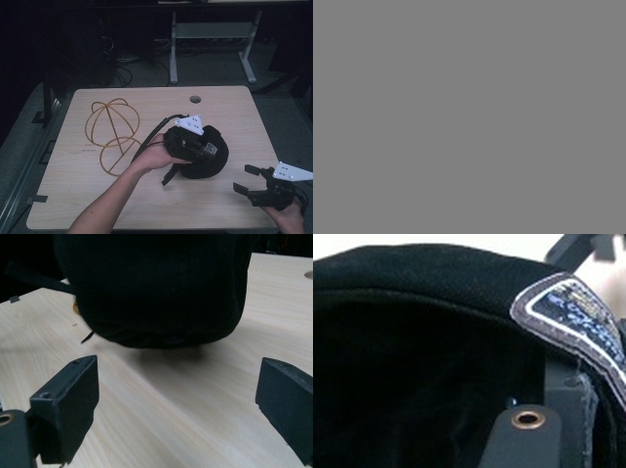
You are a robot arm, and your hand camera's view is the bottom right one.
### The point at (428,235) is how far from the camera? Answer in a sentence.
Along the camera's viewing axis, the point at (428,235) is 39.6cm out.

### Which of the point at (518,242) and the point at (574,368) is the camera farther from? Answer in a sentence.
In this photo, of the point at (518,242) and the point at (574,368), the more distant one is the point at (518,242).

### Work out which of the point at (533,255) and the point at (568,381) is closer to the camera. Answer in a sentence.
Of the two, the point at (533,255) and the point at (568,381), the one nearest the camera is the point at (568,381).

